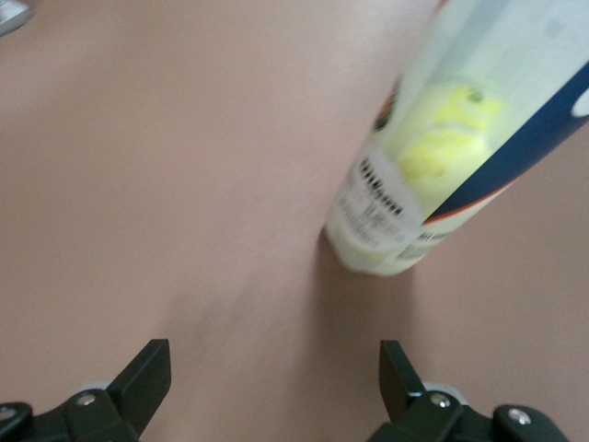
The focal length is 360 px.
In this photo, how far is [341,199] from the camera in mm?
224

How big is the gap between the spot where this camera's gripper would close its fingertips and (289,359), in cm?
5.5

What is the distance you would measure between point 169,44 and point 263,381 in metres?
0.304

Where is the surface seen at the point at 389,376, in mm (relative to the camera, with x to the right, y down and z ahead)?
(35, 57, 133)

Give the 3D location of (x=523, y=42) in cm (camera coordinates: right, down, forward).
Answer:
(6.9, -5.6, 10.8)

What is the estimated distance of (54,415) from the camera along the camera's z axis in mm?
103

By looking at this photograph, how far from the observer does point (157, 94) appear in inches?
11.72

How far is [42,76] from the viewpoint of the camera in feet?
0.926

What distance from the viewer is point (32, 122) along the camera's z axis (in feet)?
0.855

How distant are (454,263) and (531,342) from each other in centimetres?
7.5

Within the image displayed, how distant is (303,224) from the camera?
264mm

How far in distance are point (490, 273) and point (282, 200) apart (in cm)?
17.3

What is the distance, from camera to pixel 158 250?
232 mm

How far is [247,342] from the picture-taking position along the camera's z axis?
8.49 inches

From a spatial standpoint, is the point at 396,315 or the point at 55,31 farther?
the point at 55,31

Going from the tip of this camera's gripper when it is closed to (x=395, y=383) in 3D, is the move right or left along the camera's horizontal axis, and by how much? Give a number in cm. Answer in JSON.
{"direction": "right", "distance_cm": 4.5}

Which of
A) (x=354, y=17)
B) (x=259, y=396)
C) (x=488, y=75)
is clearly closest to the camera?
(x=488, y=75)

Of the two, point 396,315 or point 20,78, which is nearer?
point 396,315

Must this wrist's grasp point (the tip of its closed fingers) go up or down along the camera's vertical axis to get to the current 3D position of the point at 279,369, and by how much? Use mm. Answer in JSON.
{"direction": "down", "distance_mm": 24}

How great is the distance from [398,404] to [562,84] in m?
0.117

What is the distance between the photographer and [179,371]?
0.657 feet

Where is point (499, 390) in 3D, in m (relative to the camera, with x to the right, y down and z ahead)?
(0.133, 0.109, 0.232)

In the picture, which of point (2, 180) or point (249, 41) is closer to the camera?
point (2, 180)

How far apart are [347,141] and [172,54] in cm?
17.9

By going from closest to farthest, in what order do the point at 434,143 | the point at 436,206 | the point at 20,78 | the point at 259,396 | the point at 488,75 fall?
the point at 488,75
the point at 434,143
the point at 436,206
the point at 259,396
the point at 20,78

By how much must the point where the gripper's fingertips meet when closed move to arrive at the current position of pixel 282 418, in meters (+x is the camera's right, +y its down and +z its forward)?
(0.002, 0.047, 0.035)

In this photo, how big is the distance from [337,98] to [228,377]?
26.1 cm
